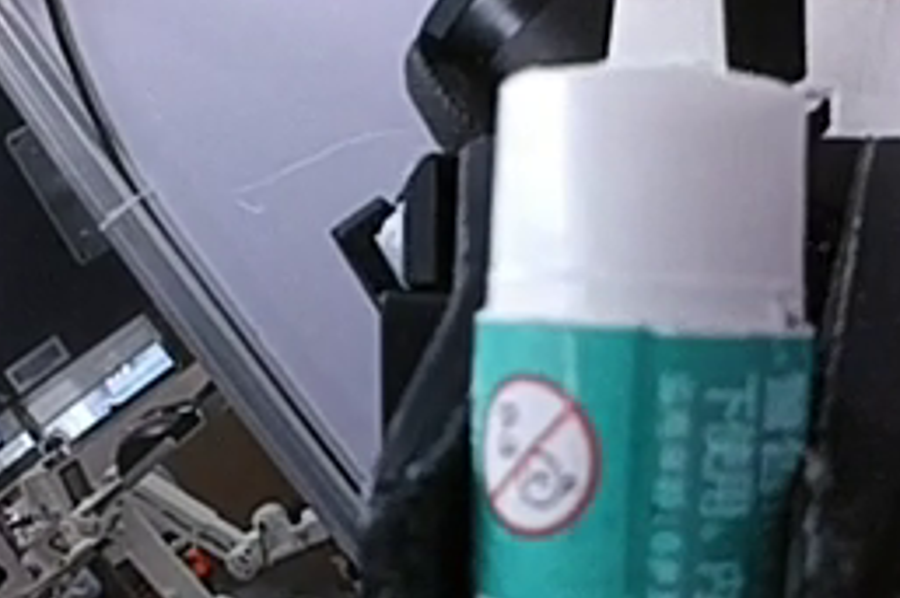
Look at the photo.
(1) What width must the gripper clear to close on the white cap at 649,208, in cm? Number only.
Solution: 2.0
(2) What's the range from the camera to the white cap at 649,208, in cm? Number only.
Solution: 7.1
(3) Report the point-to-point distance between the white cap at 649,208 and the glue stick at 642,344. (in cm) Number only.
Solution: 0.8
